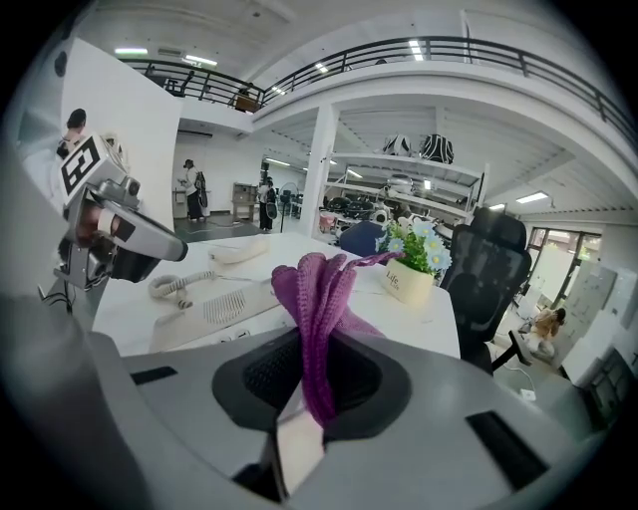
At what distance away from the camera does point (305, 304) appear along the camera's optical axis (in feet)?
0.308

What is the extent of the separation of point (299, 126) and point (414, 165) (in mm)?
2648

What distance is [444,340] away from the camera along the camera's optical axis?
0.202 metres

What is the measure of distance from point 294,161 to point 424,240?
5707 millimetres

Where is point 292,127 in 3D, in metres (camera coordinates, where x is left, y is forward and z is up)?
(0.567, 2.763, 2.824)

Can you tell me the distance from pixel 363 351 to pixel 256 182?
19.012 ft

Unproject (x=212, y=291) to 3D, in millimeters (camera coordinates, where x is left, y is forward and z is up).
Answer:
(191, 237, -70)

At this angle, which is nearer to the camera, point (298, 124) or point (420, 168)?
point (420, 168)

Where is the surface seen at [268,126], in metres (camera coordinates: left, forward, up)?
(1.091, 2.659, 2.820)

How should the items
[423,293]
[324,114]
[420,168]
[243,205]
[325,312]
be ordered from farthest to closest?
1. [243,205]
2. [324,114]
3. [420,168]
4. [423,293]
5. [325,312]

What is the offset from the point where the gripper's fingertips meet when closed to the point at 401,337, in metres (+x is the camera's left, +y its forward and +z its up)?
(-0.144, 0.103, -0.085)

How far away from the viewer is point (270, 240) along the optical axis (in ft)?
1.877

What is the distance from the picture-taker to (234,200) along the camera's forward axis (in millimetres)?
4551

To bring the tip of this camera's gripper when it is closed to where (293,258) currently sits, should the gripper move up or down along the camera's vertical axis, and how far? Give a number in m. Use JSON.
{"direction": "up", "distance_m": 0.036}

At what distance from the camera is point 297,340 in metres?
0.086

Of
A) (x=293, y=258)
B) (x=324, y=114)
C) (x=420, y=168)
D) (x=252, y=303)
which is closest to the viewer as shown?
(x=252, y=303)

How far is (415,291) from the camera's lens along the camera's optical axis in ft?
0.947

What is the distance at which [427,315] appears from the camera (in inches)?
10.57

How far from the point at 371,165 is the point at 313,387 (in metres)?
2.528

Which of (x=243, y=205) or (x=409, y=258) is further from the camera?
(x=243, y=205)

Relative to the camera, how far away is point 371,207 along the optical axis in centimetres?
188.8

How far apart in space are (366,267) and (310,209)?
187.8cm

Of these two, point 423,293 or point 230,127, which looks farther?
point 230,127

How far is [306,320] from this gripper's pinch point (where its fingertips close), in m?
0.019

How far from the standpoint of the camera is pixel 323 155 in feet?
6.366

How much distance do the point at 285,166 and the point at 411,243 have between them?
227.83 inches

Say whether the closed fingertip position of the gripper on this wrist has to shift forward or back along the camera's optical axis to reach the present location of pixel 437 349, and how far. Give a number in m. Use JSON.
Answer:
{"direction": "forward", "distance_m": 0.077}
